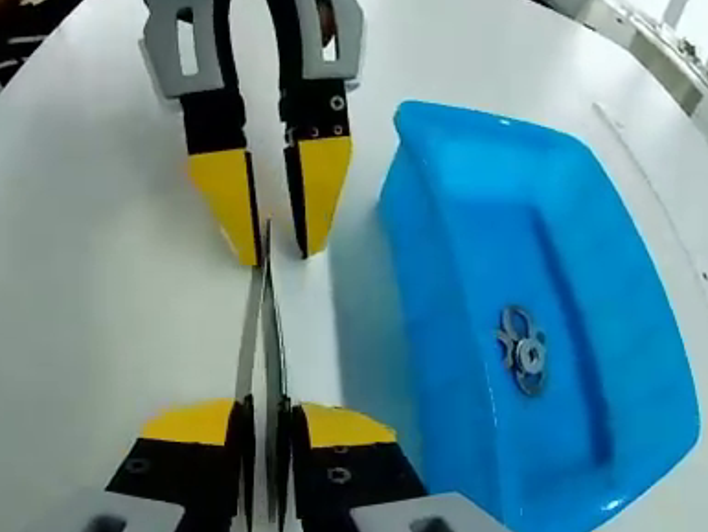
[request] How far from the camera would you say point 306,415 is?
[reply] Roughly 106 millimetres from the viewpoint.
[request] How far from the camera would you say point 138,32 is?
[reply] Roughly 232 millimetres from the viewpoint.
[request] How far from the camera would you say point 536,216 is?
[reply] Roughly 211 millimetres from the viewpoint.
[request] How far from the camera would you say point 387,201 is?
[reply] Roughly 175 millimetres from the viewpoint.
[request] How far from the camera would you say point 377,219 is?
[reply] Roughly 183 millimetres from the viewpoint.
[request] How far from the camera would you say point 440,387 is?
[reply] Roughly 126 millimetres from the viewpoint.
